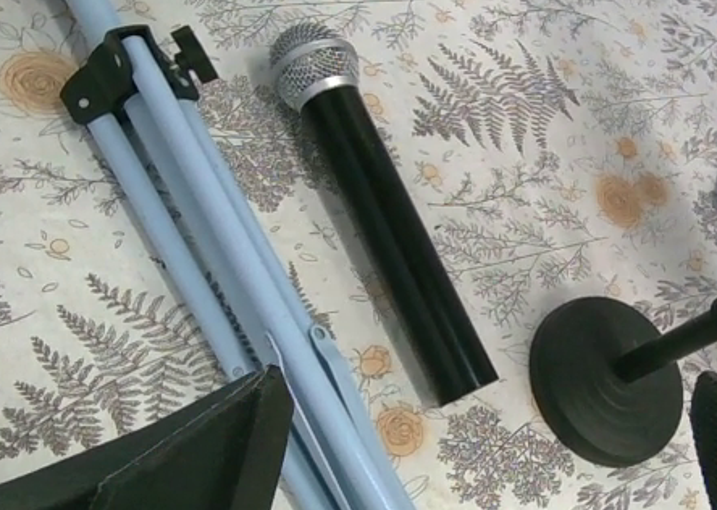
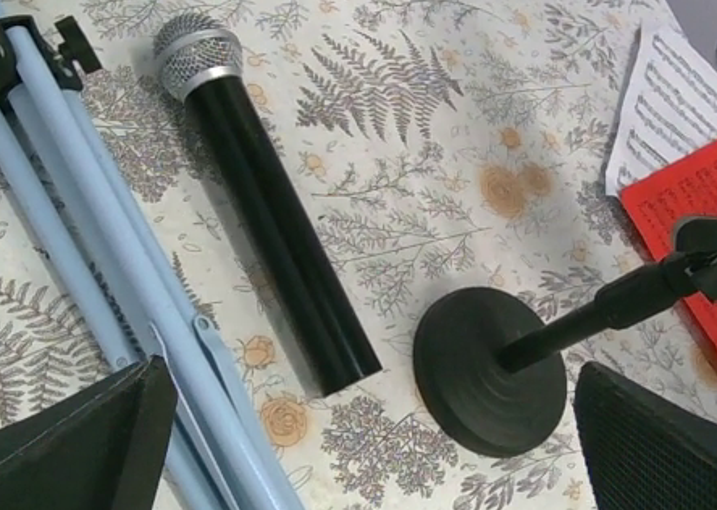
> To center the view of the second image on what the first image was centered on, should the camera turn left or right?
left
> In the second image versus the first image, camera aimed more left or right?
right
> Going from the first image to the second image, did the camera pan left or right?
right
